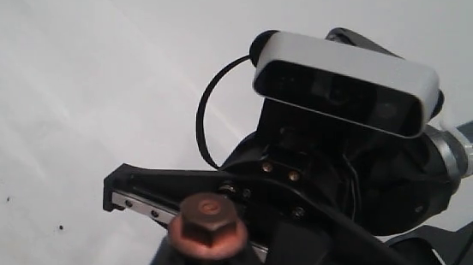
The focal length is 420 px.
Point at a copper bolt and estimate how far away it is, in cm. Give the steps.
Location: (207, 232)
Edge pixels: (169, 226), (245, 226)
Size in the image = 245 - 169 = 76 px
Real size ≈ 1.9 cm
Depth = focal length * real size / size in the image = 420 * 1.9 / 76 = 10.5 cm
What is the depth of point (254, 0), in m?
0.67
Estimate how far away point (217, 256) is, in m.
0.10
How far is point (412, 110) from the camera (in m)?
0.14
